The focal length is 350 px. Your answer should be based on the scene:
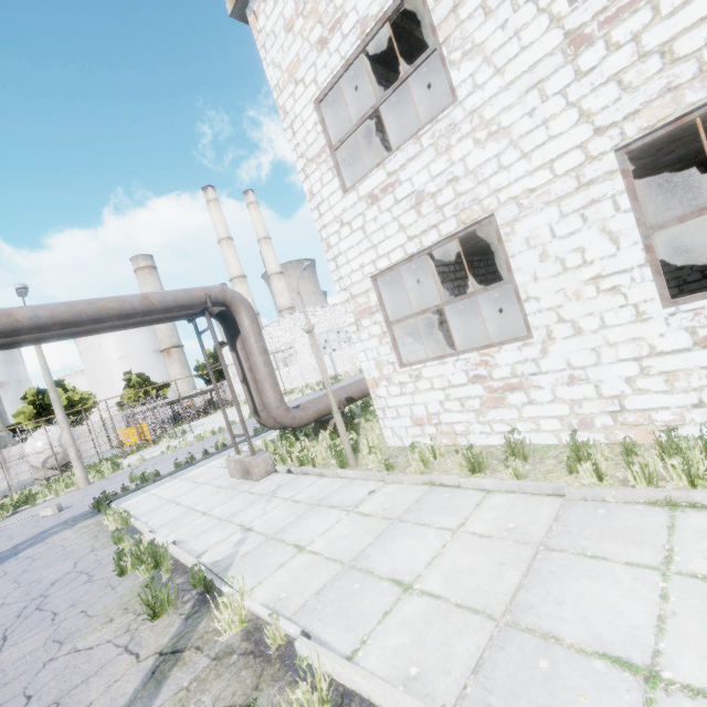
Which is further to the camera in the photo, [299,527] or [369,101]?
[369,101]

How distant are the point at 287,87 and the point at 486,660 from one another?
10.3 metres

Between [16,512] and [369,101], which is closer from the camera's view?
[369,101]

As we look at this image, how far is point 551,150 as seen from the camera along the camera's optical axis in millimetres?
4938

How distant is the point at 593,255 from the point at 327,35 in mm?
6628

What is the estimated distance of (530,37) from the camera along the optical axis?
15.7ft

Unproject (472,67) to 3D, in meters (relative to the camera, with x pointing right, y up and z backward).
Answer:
(1.81, 4.35, -5.38)

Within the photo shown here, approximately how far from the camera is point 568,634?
266 cm

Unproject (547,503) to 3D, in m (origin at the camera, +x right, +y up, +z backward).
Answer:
(2.38, -1.84, -4.34)

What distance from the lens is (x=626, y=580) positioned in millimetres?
2953

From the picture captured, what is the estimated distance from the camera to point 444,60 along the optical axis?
18.6 feet

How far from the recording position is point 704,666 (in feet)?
7.20

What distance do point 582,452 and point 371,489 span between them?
3.37 meters

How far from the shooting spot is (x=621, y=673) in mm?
2303

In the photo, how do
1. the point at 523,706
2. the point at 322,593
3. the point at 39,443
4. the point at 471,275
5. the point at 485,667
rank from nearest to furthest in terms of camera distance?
the point at 523,706 → the point at 485,667 → the point at 322,593 → the point at 471,275 → the point at 39,443

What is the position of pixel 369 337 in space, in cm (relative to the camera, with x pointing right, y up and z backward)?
(37, 37, -818)

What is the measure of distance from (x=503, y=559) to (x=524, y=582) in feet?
1.14

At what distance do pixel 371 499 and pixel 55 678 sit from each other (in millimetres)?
4393

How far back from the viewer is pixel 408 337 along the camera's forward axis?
954 cm

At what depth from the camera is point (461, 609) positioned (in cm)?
321

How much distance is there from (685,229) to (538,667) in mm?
13518

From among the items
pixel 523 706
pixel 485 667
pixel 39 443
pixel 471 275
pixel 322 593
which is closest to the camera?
pixel 523 706

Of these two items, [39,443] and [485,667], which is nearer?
[485,667]
